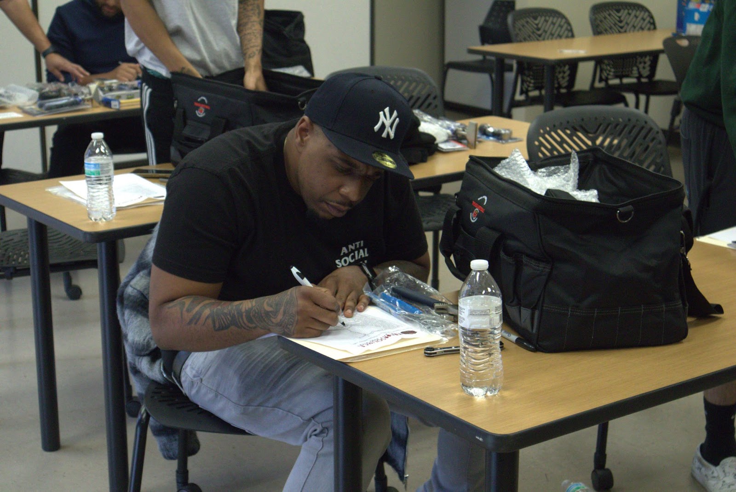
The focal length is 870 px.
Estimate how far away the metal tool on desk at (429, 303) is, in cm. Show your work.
Endpoints: (392, 287), (458, 313)
Actual size ≈ 13.3 cm
Apparent size = sqrt((458 - 392)^2 + (313 - 287)^2) = 71 px
Depth = focal length * actual size / apparent size = 870 * 13.3 / 71 = 163.0 cm
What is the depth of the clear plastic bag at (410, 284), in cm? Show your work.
Endpoints: (374, 279), (457, 328)
Actual size ≈ 18.3 cm
Apparent size = sqrt((457 - 374)^2 + (328 - 279)^2) = 96 px
Depth = focal length * actual size / apparent size = 870 * 18.3 / 96 = 165.8 cm
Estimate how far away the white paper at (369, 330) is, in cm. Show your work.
Endpoints: (294, 341), (427, 333)
Actual size ≈ 23.2 cm
Apparent size = sqrt((427 - 294)^2 + (341 - 333)^2) = 133 px
Depth = focal length * actual size / apparent size = 870 * 23.2 / 133 = 151.8 cm
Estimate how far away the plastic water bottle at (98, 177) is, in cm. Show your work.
Endpoints: (97, 132), (101, 221)
Actual size ≈ 22.4 cm
Apparent size = sqrt((101 - 97)^2 + (221 - 132)^2) = 89 px
Depth = focal length * actual size / apparent size = 870 * 22.4 / 89 = 219.0 cm
